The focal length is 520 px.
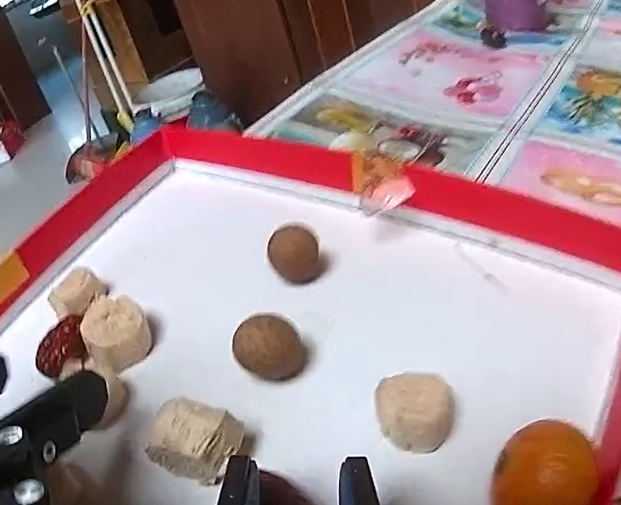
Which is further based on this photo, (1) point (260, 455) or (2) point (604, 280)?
(2) point (604, 280)

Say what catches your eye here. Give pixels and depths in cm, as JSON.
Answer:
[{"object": "orange", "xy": [546, 479], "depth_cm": 10.9}]

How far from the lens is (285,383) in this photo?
176 mm

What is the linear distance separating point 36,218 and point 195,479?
7.222 ft

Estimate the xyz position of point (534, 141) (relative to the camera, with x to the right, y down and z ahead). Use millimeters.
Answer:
(128, -67, 279)

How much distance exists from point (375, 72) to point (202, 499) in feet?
1.058

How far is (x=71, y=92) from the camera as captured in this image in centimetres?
346.2

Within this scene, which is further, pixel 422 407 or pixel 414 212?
pixel 414 212

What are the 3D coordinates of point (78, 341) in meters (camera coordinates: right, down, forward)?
(-0.094, 0.034, 0.195)

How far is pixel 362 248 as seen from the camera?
0.224 m

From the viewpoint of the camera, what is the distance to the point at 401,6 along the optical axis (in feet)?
4.294

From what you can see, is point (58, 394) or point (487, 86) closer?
point (58, 394)

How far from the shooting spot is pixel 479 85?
0.349 metres

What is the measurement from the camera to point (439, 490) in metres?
0.138

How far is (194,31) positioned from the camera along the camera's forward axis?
1567mm

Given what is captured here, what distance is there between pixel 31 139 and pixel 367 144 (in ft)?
10.632

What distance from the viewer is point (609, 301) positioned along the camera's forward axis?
18.0cm

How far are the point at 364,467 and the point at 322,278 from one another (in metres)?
0.111
